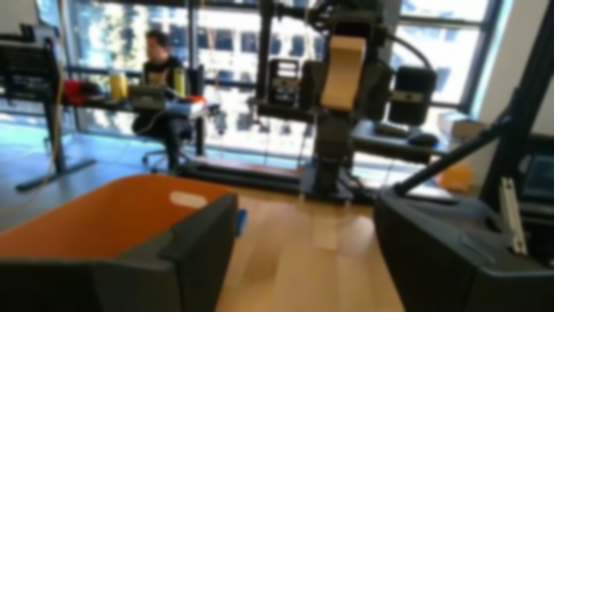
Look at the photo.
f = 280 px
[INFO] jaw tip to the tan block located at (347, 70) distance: 216 millimeters
